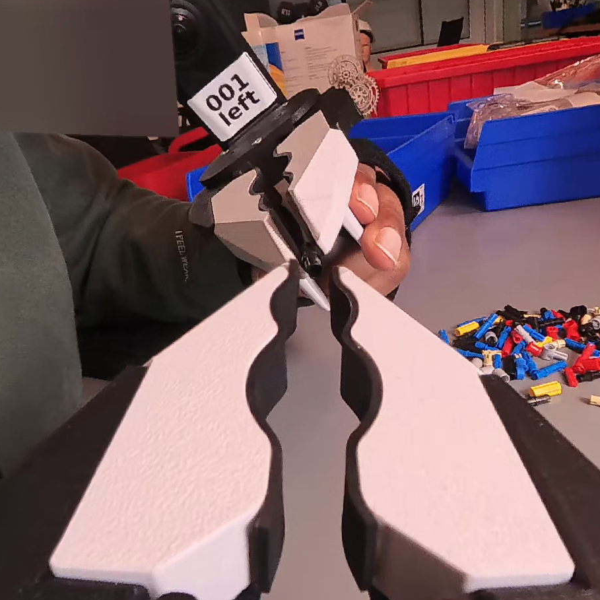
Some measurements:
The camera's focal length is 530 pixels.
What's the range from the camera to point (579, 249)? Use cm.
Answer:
I'd say 47.5 cm.
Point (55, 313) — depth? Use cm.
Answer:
The depth is 31.3 cm.
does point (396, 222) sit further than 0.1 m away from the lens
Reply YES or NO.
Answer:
YES
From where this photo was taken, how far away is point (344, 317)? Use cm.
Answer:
Looks like 12.1 cm.
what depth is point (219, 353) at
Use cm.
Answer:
It's 9.9 cm away.
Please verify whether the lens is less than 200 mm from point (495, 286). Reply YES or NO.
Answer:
NO
